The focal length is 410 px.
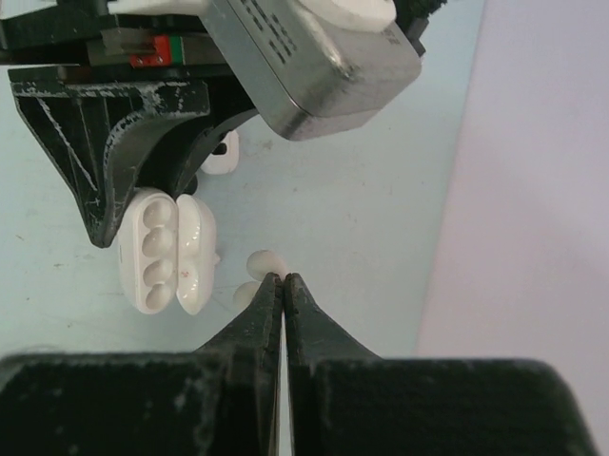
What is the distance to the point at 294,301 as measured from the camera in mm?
108

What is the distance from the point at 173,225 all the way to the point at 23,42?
9.4 cm

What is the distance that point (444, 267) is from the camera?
0.783m

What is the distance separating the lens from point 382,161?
0.632m

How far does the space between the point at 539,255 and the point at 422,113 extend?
0.295 metres

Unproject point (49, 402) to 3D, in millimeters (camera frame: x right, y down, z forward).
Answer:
(-20, 14, 31)

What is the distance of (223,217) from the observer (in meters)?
0.456

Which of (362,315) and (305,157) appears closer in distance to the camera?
(305,157)

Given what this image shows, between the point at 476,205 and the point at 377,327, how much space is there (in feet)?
0.922

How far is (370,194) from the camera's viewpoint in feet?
2.058

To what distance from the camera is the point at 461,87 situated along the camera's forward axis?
2.452 feet

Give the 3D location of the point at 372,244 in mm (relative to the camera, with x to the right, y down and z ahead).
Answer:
(107, 26, 657)

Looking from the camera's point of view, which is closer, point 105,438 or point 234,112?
point 105,438

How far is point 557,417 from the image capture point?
3.2 centimetres

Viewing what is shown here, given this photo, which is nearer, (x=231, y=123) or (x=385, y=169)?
(x=231, y=123)

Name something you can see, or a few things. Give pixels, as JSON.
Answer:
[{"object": "white earbud", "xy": [262, 258]}]

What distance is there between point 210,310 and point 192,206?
297 mm

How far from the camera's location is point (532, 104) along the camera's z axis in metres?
0.691
